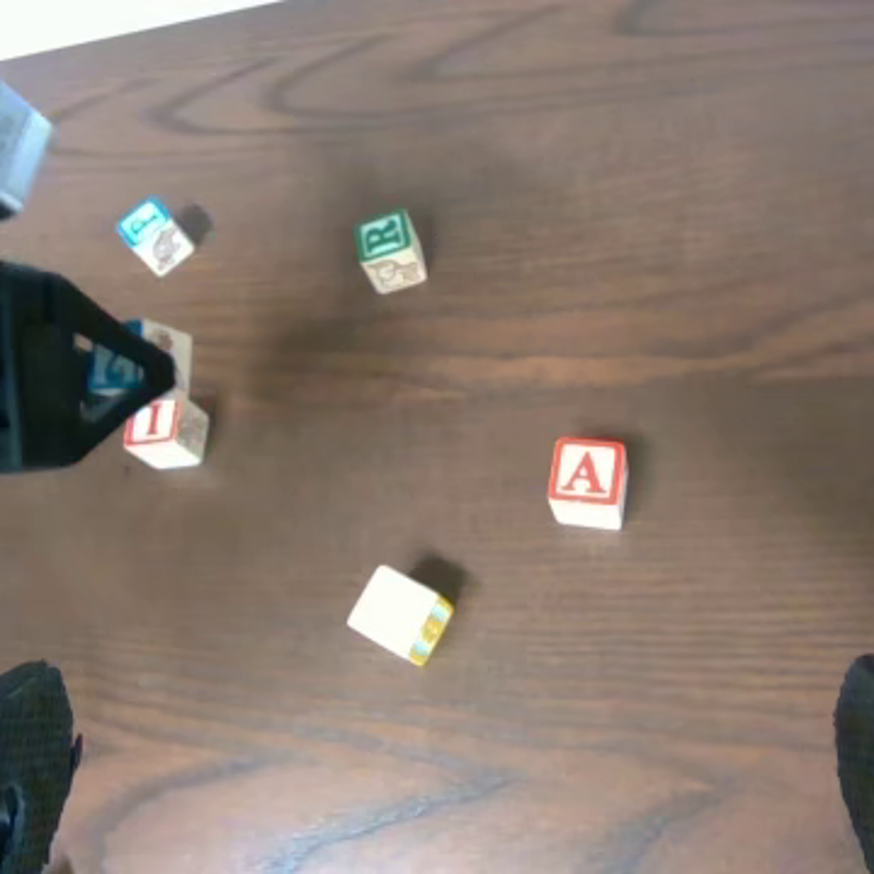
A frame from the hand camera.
(1) teleop here, will the cube at (404, 610) fit between the pads at 2 centimetres open?
(A) No (B) Yes
Solution: (A) No
(2) Checking: how far is the cube at (404, 610) from my camera right now?
(A) 33.8 centimetres (B) 69.2 centimetres
Solution: (A) 33.8 centimetres
